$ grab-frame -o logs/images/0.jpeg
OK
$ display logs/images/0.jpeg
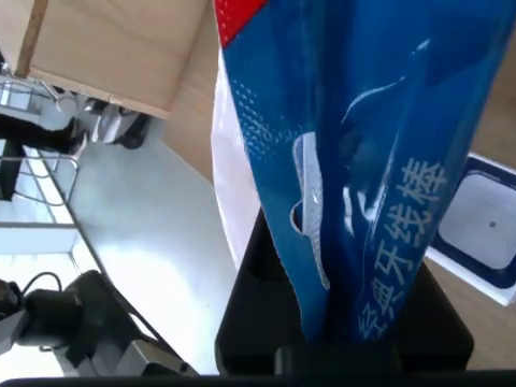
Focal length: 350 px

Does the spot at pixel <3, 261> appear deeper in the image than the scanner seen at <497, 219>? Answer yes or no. Yes.
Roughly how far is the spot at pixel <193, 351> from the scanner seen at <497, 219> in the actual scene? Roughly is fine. About 173 cm.
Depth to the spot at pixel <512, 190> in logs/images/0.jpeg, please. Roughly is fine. About 27 cm.
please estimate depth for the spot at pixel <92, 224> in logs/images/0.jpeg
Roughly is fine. About 269 cm.
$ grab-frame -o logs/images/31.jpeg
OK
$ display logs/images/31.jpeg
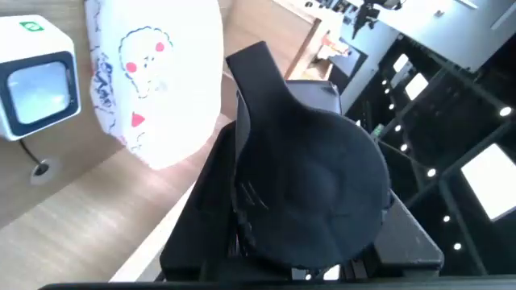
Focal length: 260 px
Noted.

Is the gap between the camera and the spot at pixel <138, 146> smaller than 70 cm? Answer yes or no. Yes.
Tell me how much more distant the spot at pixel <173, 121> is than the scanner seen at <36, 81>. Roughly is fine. About 27 cm.
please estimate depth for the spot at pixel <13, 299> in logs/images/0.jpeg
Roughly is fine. About 50 cm.
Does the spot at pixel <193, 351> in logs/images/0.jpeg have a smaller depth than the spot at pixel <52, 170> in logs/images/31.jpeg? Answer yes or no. No.
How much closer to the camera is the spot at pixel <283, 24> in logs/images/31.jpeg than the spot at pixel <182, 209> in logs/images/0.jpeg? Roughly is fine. 119 cm.
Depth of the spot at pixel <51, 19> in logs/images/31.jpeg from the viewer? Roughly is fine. About 33 cm.
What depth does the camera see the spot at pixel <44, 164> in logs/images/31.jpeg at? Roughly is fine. About 45 cm.
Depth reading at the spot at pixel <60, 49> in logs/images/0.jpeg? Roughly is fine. About 61 cm.
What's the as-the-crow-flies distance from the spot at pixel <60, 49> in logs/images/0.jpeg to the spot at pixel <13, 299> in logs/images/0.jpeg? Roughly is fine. About 40 cm.
